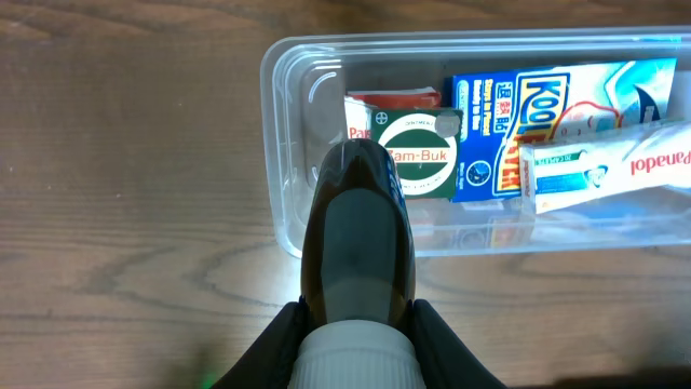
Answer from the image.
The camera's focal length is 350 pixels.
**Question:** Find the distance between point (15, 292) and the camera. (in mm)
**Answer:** 330 mm

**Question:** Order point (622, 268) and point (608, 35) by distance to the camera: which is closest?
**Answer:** point (608, 35)

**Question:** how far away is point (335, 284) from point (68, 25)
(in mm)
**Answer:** 319 mm

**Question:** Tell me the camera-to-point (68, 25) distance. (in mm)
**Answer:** 267 mm

